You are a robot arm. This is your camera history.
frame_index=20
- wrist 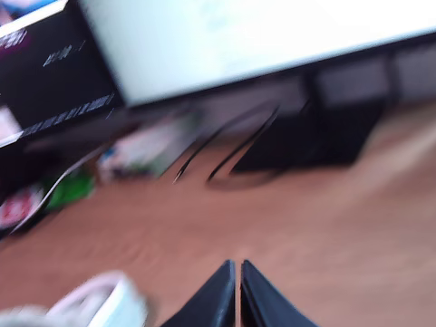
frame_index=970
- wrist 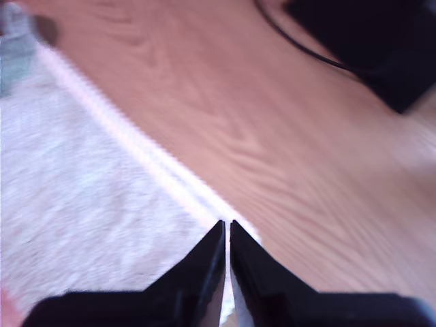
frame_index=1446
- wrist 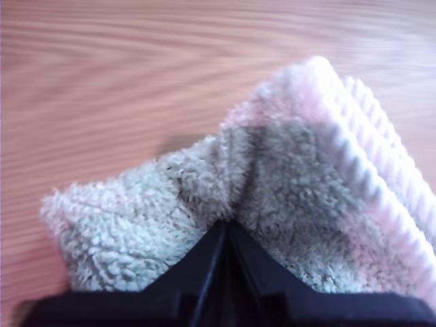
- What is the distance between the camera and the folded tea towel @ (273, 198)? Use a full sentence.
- Looking through the camera, the folded tea towel @ (273, 198) is about 5 inches away.
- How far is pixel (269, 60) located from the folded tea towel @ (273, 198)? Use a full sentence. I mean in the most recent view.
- The straight-line distance between pixel (269, 60) and the folded tea towel @ (273, 198) is 3 inches.
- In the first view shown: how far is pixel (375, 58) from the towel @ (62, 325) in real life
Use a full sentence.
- The actual distance between the towel @ (62, 325) and pixel (375, 58) is close to 15 inches.
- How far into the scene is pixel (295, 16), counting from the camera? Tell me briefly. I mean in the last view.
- The depth of pixel (295, 16) is 7 inches.
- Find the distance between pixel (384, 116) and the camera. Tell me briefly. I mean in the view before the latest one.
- The distance between the lens and pixel (384, 116) is 13 inches.
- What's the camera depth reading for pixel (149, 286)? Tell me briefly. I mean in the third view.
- Pixel (149, 286) sits 3 inches from the camera.
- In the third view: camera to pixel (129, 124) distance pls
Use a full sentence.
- Seen from the camera, pixel (129, 124) lies at a depth of 6 inches.
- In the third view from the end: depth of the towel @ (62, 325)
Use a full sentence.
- The distance between the camera and the towel @ (62, 325) comes out to 13 inches.
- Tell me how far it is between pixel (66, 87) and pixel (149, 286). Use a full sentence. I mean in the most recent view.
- Measured in 3D, the distance from pixel (66, 87) to pixel (149, 286) is 4 inches.
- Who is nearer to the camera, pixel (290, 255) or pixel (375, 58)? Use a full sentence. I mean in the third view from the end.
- Between pixel (375, 58) and pixel (290, 255), the nearer to the camera turns out to be pixel (290, 255).
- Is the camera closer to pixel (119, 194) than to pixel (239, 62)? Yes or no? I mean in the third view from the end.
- no
